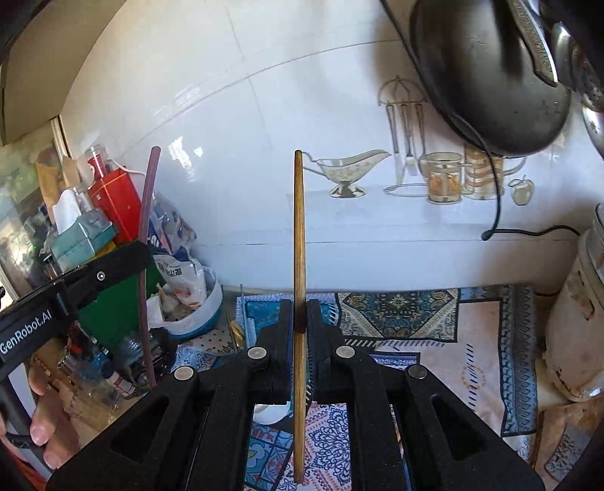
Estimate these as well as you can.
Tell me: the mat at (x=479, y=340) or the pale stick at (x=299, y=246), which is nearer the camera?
The pale stick.
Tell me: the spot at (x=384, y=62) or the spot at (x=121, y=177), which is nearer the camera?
The spot at (x=384, y=62).
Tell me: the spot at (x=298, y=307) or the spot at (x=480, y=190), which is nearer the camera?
The spot at (x=298, y=307).
